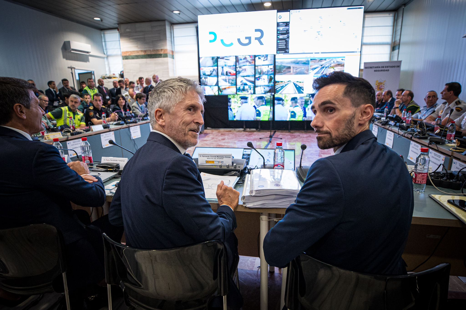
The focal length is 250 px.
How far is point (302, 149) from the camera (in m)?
1.665
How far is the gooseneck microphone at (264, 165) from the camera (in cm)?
171.5
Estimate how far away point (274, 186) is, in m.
1.276
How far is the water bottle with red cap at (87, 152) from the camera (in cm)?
314.8
